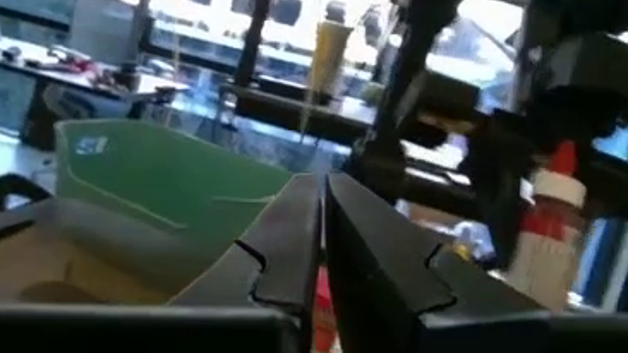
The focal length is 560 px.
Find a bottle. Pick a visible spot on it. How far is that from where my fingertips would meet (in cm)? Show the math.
Where the fingertips would meet: at (317, 198), depth ≈ 11.0 cm
Bottle: at (541, 276), depth ≈ 29.9 cm
Ahead = object depth - fingertip depth = 29.9 - 11.0 = 18.9 cm
Right of the fingertips ≈ 13.9 cm
Down from the fingertips ≈ 7.6 cm
Distance = √(ahead² + right² + down²) = √(18.9² + 13.9² + 7.6²) = 24.7 cm
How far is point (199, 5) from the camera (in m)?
3.565
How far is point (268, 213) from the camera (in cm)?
8.5
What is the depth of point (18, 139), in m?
3.816
